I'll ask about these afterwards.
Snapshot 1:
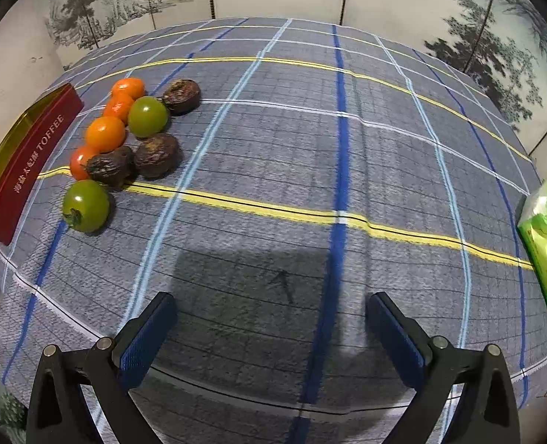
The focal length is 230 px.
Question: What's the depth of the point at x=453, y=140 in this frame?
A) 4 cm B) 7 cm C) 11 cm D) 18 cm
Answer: D)

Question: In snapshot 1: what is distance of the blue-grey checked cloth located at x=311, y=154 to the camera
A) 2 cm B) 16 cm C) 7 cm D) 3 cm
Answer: B)

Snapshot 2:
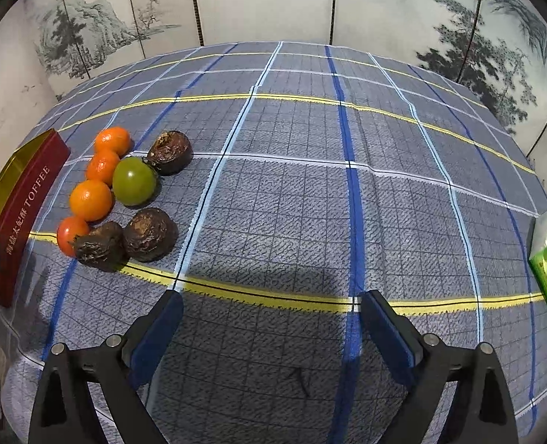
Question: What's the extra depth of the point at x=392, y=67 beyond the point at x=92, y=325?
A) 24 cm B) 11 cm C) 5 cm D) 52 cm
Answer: A)

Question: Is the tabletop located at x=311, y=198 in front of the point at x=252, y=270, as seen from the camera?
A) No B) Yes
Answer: A)

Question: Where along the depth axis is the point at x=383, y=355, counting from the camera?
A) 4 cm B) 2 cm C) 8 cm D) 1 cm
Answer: C)

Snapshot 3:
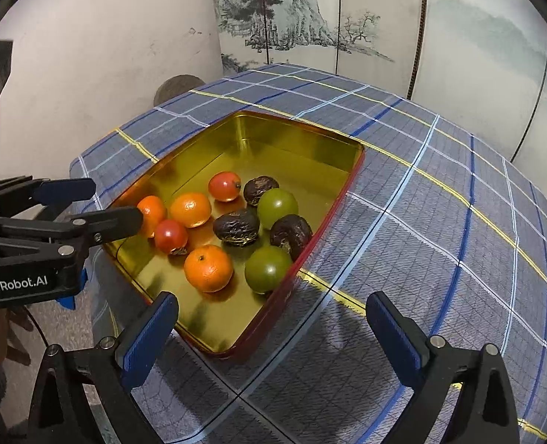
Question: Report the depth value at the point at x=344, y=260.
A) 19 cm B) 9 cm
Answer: A)

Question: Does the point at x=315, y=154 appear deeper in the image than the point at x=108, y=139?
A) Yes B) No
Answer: B)

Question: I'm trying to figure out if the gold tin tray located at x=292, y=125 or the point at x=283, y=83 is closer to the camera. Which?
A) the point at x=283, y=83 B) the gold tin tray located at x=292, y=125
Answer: B)

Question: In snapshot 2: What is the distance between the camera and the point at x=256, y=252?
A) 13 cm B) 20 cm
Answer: A)

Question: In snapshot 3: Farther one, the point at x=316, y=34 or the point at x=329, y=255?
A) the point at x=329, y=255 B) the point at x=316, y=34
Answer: B)

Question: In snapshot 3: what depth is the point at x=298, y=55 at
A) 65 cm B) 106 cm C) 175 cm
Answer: B)

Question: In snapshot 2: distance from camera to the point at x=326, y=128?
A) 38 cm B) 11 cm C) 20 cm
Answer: C)

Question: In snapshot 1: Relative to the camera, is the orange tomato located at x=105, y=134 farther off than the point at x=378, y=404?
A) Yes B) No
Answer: A)

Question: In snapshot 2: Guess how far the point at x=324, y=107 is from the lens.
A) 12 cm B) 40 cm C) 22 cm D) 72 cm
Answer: C)

